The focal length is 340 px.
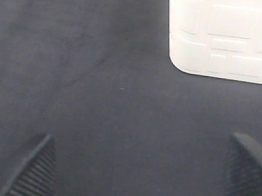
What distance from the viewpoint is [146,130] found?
0.400 m

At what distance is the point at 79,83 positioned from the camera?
43.7 centimetres

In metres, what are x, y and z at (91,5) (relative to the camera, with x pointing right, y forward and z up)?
(-0.060, 0.520, 0.142)

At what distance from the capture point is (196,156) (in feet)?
1.257

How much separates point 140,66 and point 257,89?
0.152 m

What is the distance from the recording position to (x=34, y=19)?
0.501 meters

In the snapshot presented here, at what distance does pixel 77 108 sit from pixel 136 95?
7.4 cm

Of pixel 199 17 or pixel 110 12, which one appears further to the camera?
pixel 110 12

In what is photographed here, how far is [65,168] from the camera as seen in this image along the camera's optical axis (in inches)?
14.76

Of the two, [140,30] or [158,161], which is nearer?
[158,161]

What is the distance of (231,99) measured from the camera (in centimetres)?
42.6

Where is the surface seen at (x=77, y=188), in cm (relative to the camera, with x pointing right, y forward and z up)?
(-5.4, 36.3, -9.2)

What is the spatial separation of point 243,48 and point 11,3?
34.8cm

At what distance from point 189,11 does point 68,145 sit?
19.5 centimetres

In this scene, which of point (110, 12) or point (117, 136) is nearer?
point (117, 136)

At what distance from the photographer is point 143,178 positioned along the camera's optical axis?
36.9 cm

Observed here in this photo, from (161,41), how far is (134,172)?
19.4 cm

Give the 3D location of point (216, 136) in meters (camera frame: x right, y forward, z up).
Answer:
(0.098, 0.397, -0.043)

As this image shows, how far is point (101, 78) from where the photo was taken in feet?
1.449

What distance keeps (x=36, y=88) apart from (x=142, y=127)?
141mm

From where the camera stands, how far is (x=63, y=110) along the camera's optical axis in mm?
415
